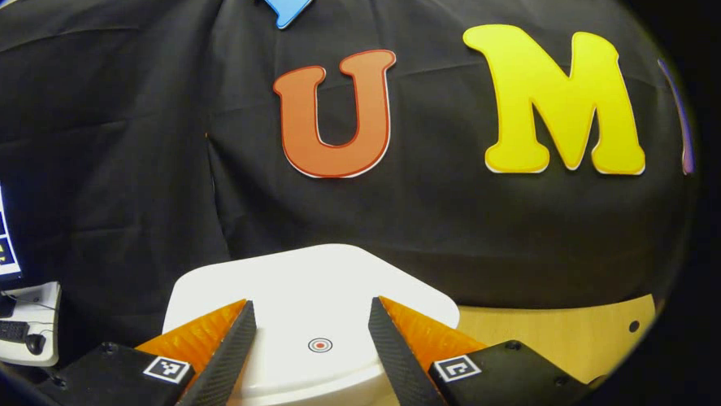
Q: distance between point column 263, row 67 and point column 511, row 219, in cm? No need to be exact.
68 cm
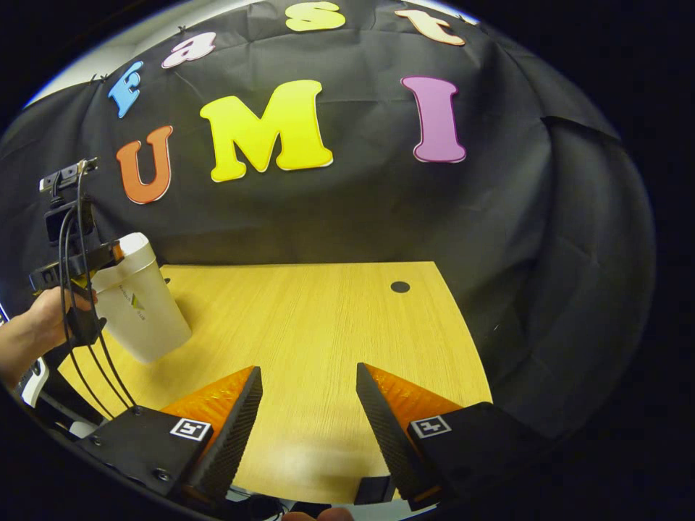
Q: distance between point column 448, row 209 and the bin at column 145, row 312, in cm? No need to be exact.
79 cm
